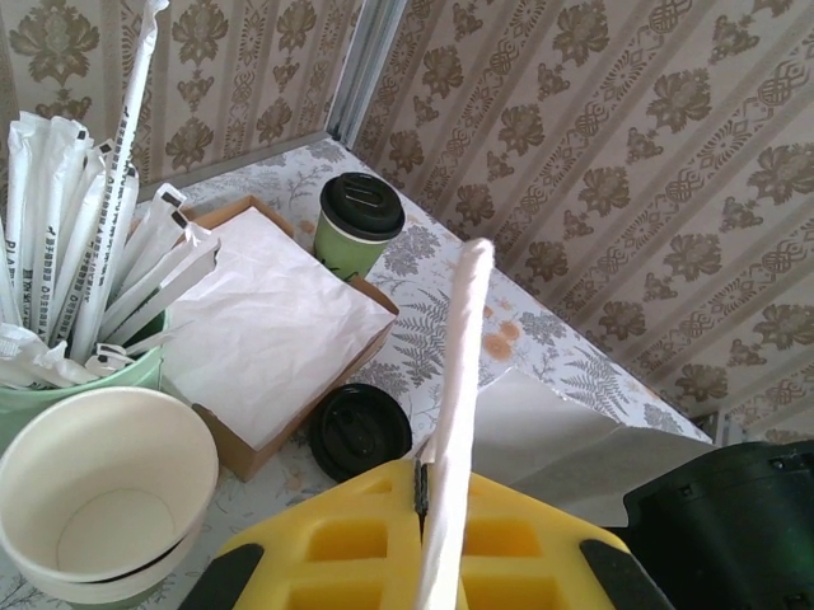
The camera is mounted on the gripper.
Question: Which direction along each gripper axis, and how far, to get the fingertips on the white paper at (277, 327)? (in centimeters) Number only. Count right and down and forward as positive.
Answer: [-12.5, 14.3, 32.9]

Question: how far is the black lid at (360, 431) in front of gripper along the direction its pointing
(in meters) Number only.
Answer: 0.281

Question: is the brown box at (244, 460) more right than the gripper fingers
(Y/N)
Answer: N.

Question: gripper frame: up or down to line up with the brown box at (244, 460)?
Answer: down

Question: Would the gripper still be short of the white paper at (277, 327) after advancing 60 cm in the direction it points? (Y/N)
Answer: N.

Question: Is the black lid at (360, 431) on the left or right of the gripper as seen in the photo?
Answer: left

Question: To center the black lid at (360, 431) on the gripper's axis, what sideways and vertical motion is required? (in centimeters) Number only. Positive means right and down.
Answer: [-4.8, 22.3]

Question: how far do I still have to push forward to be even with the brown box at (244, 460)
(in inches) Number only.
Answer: 8.4

